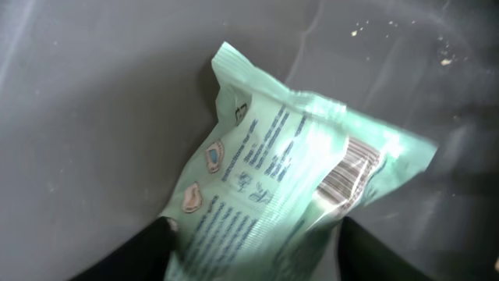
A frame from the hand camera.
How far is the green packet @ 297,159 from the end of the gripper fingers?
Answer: Around 3.6 cm
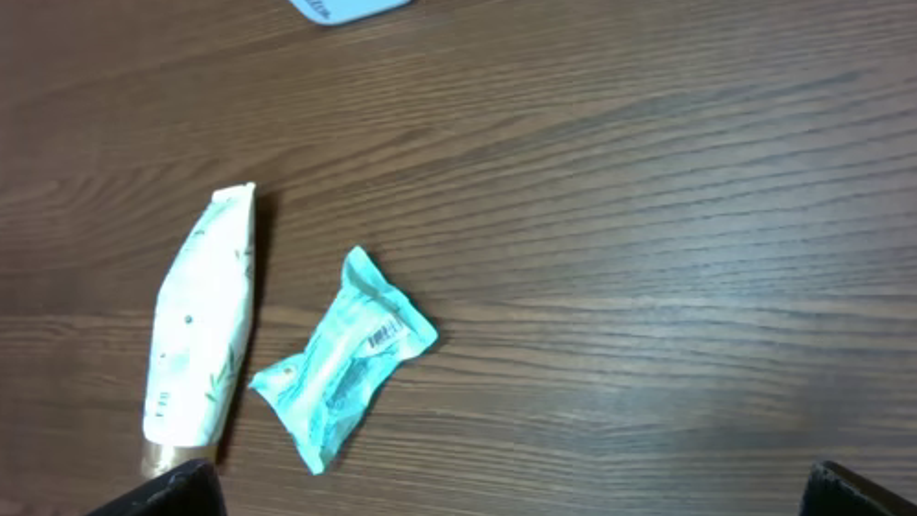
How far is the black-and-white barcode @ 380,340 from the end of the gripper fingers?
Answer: Around 29.1 cm
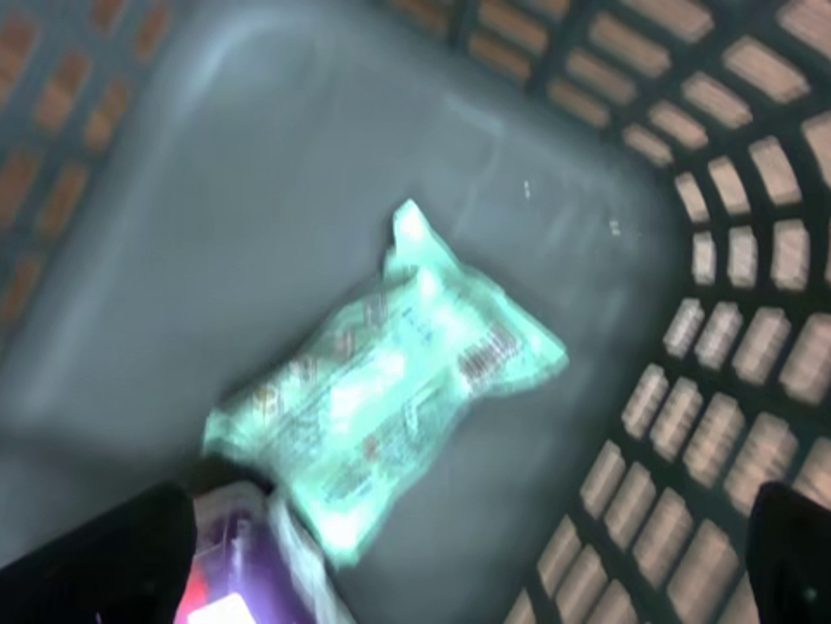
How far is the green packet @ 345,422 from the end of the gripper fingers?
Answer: Around 14.1 cm
